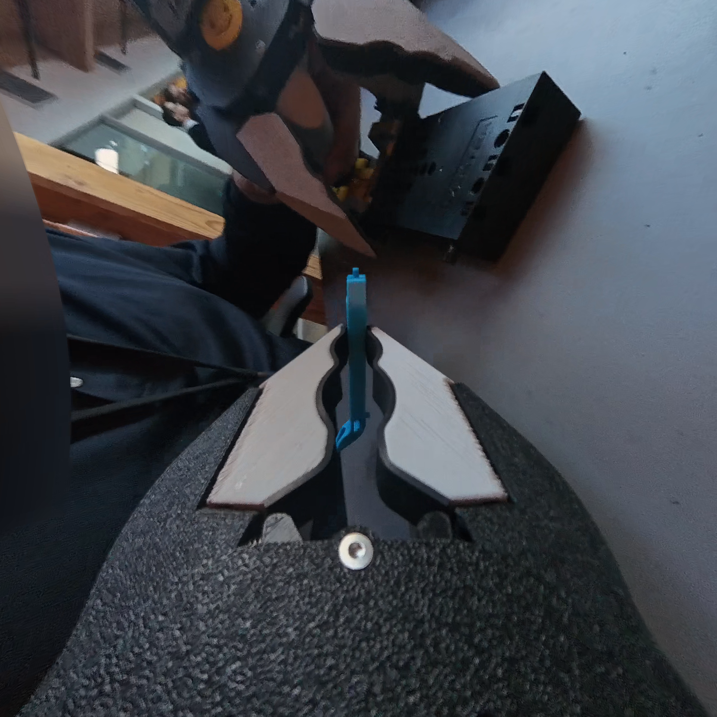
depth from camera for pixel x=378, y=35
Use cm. 14.1 centimetres
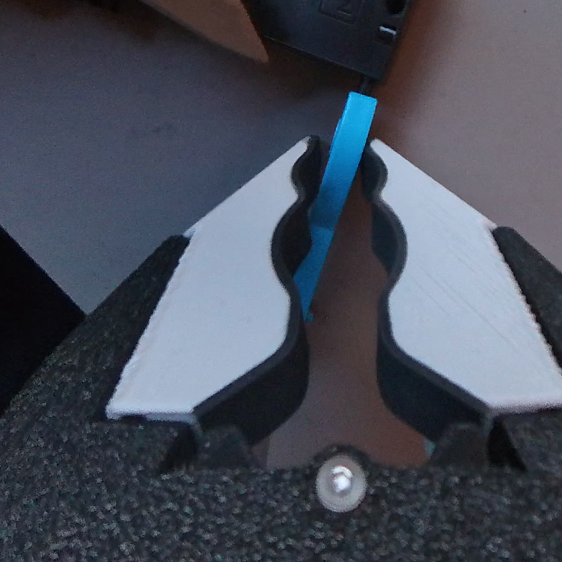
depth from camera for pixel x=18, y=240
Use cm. 19.2 centimetres
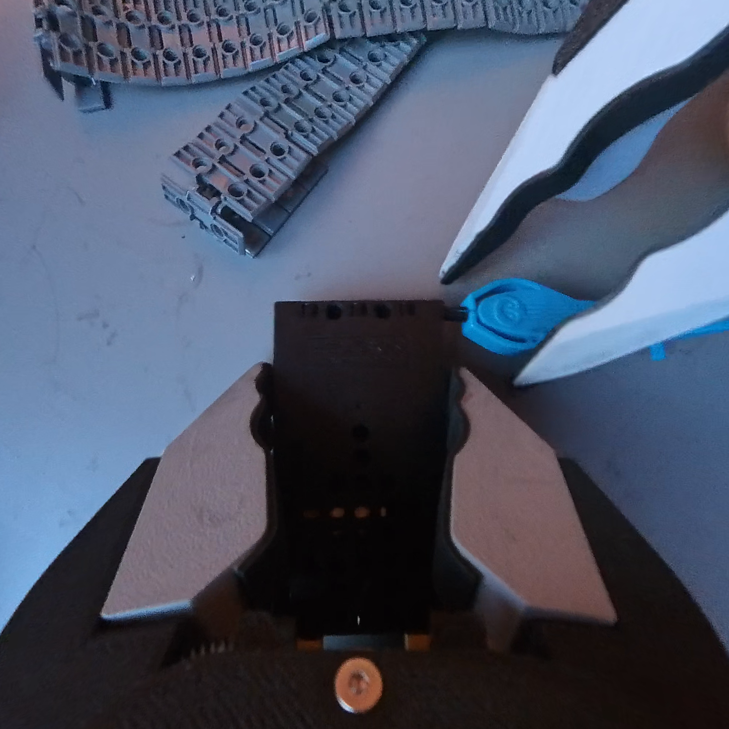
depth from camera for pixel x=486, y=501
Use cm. 7.7 centimetres
